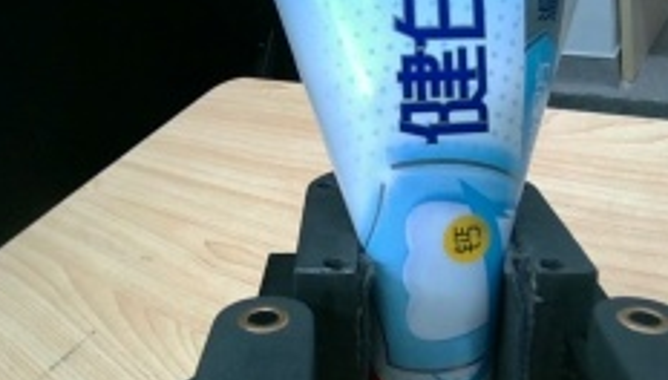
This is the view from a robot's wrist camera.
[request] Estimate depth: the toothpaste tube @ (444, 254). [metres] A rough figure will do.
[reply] The camera sees the toothpaste tube @ (444, 254) at a depth of 0.08 m.
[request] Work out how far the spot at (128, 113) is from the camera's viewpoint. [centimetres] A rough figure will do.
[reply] The spot at (128, 113) appears at a camera distance of 135 cm.
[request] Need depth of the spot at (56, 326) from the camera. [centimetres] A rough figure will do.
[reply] The z-distance from the camera to the spot at (56, 326) is 36 cm.
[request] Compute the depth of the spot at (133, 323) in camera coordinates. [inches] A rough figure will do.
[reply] The spot at (133, 323) is at a depth of 14 in.
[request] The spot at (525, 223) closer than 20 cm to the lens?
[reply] yes
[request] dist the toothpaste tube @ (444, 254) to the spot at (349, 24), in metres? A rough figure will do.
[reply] The distance from the toothpaste tube @ (444, 254) to the spot at (349, 24) is 0.03 m.
